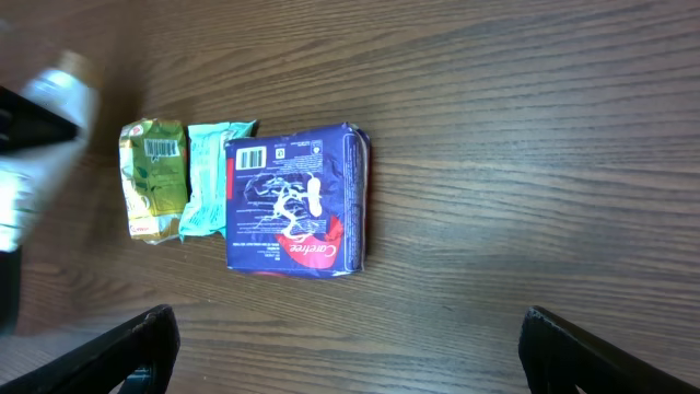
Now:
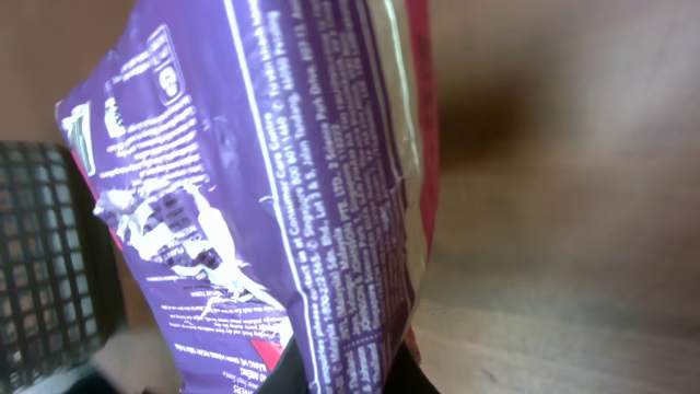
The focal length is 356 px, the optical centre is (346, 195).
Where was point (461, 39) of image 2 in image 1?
[456, 96]
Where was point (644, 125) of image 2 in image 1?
[550, 158]
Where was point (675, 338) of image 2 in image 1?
[559, 274]
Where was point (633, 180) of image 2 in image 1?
[544, 186]
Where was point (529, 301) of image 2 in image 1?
[483, 259]
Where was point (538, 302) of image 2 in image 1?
[488, 259]
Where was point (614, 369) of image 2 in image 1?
[528, 297]
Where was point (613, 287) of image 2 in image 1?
[531, 247]
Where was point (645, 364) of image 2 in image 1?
[545, 291]
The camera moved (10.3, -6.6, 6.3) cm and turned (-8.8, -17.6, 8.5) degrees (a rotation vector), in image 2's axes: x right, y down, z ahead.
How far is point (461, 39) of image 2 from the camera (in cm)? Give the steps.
Same point in image 1: (456, 96)
Lens distortion: small
With the camera's turn undone = (456, 96) rotated by (8.8, 17.6, -8.5) degrees = (580, -17)
Parallax in x = 580 − 461 = 119 px
Pixels from centre = 580 − 346 = 234 px
Depth = (focal length × move right − pixels from centre × move ahead) / parallax = (356 × 10.3 − 234 × 6.3) / 119 = (3666.8 − 1474.2) / 119 = 2192.6 / 119 = 18.4 cm
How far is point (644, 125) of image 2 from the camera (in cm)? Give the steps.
Same point in image 1: (550, 158)
Lens distortion: small
With the camera's turn undone = (550, 158) rotated by (8.8, 17.6, -8.5) degrees = (731, 32)
Parallax in y = 32 − 125 = -93 px
Pixels from centre = 32 − 195 = -163 px
Depth = (focal length × move down − pixels from centre × move ahead) / parallax = (356 × (-6.6) − (-163) × 6.3) / (-93) = (-2349.6 − (-1026.9)) / (-93) = -1322.7 / (-93) = 14.2 cm
